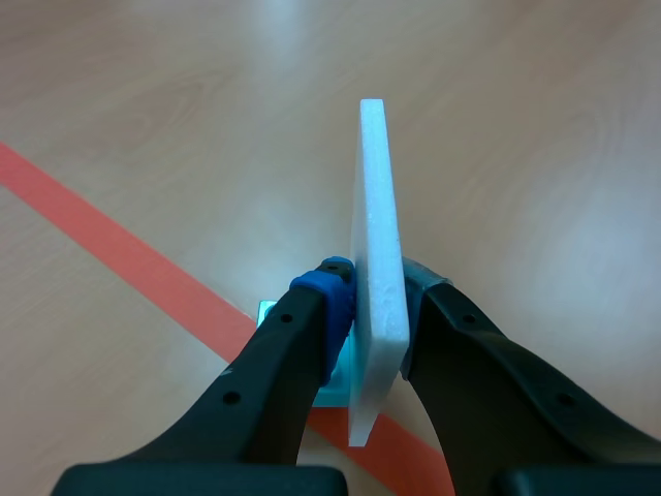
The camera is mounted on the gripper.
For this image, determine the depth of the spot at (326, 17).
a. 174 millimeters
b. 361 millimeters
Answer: b
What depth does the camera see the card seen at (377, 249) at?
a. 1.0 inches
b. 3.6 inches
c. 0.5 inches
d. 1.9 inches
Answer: b
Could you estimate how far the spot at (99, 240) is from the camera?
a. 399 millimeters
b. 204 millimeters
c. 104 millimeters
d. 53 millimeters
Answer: b
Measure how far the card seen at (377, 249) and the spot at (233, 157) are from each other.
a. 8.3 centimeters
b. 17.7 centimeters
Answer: b
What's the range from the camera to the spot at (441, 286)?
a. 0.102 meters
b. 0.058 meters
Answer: a
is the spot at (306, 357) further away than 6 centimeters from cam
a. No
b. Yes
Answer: b
